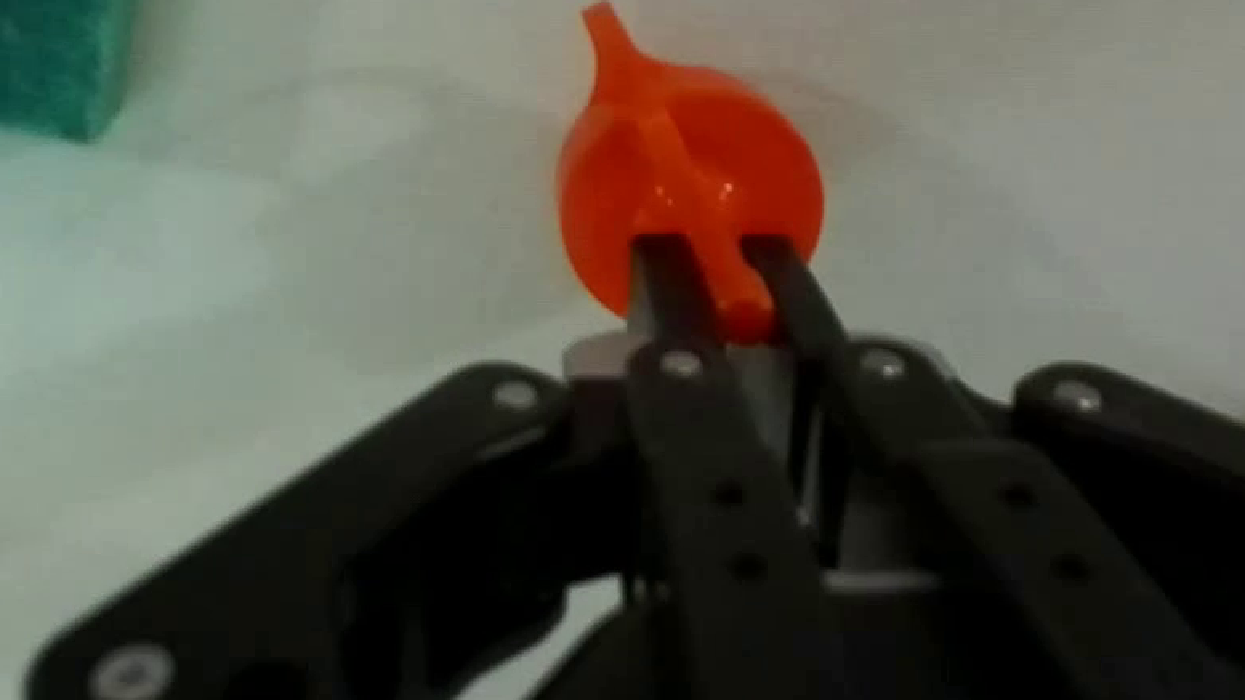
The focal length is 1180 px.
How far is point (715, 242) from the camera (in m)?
0.163
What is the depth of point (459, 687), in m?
0.113
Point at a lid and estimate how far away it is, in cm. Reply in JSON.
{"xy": [689, 165], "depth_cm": 17.9}
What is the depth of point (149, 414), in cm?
21.7
